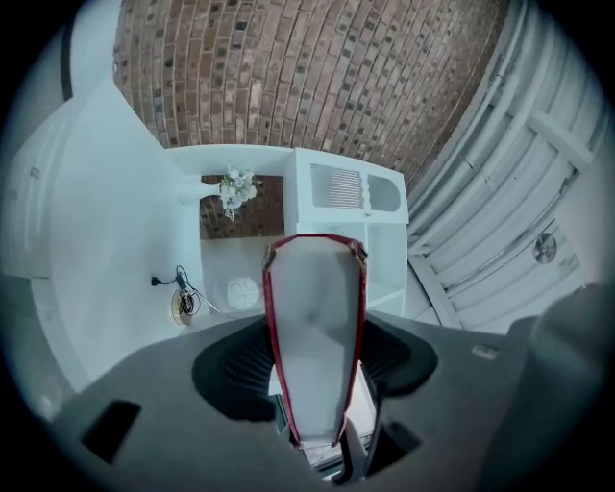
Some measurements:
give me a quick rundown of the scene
A fisheye wrist view shows a gripper holding or facing a pale panel with red edging, in front of white shelving. There's a brick surface along the top, white flowers and a dark cable near the shelving, and white slats or beams on the right. The image is tilted, so the room looks turned on its side.
What's nearer the camera in this picture, the point at pixel x=314, y=280 or the point at x=306, y=135? Format: JSON
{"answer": "point at pixel x=314, y=280"}
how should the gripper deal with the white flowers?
Approach slowly and hold them by their base or container rather than the blooms, since petals and leaves could get crushed.
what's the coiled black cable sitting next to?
It's next to a round white object on the white surface.
